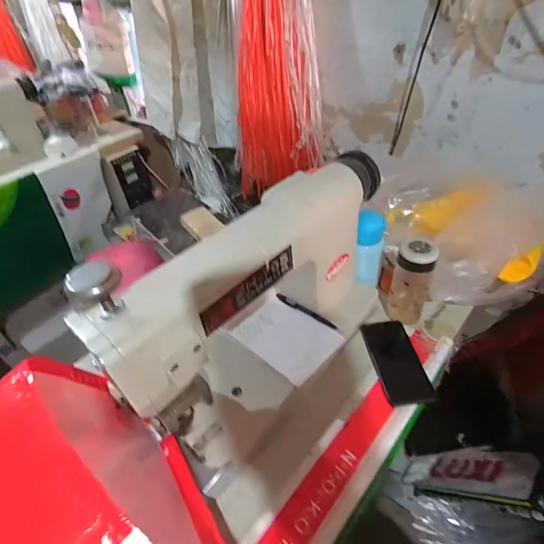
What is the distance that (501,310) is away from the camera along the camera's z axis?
3.167 feet

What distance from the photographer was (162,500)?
1.404 feet

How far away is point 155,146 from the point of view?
6.137 ft

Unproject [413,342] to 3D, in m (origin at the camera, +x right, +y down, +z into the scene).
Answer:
(0.254, 0.127, 0.629)

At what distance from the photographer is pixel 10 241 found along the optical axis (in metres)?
1.405

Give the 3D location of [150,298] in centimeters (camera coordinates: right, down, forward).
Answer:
(-13.5, 3.0, 38.6)

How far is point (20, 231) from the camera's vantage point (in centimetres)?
140.7

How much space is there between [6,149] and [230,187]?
2.974 ft

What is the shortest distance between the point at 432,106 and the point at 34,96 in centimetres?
144.3

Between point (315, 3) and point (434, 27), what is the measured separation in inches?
12.13

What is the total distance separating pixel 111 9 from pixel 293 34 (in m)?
1.134

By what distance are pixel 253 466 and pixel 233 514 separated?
0.064 m

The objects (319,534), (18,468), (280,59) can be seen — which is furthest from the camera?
(280,59)

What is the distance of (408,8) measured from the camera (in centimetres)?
79.1

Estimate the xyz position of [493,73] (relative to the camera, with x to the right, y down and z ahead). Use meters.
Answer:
(0.487, -0.436, 0.768)

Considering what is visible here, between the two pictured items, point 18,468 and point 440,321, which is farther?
point 440,321

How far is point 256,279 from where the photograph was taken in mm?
462

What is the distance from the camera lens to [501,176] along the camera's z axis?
85.9 centimetres

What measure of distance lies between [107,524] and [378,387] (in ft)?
1.412

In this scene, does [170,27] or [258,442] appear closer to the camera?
[258,442]

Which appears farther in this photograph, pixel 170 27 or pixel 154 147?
pixel 154 147

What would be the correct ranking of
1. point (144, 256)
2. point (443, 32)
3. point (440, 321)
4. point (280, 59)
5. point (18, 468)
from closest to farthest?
point (18, 468)
point (440, 321)
point (443, 32)
point (280, 59)
point (144, 256)

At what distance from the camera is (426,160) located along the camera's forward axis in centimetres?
93.7
